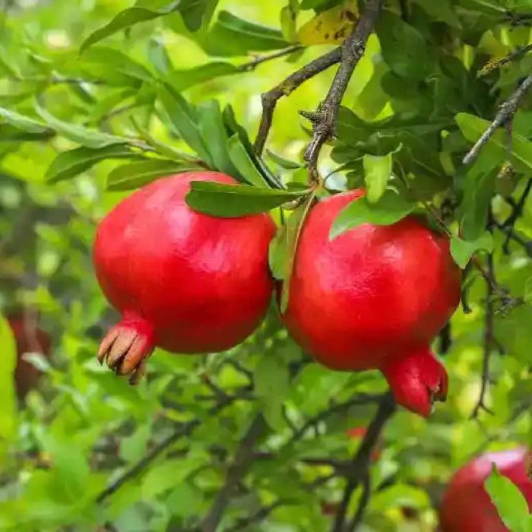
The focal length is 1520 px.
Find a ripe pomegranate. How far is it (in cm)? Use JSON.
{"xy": [375, 299], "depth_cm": 66.4}
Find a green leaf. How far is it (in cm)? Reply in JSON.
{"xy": [288, 248], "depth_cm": 68.1}
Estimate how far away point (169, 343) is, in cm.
70.6
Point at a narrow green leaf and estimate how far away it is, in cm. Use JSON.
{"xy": [235, 199], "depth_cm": 66.9}
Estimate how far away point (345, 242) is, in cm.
67.0
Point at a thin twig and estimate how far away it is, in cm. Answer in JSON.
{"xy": [486, 332], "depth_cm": 83.3}
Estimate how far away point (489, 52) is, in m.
0.80
